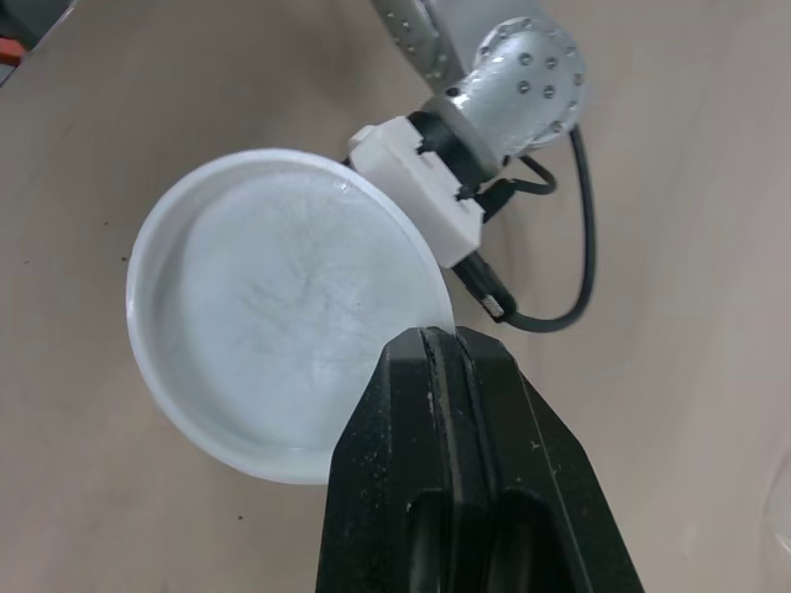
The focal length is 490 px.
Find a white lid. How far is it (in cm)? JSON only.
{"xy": [278, 271], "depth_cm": 10.9}
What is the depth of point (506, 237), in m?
0.31
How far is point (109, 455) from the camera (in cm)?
21.8
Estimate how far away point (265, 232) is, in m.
0.11
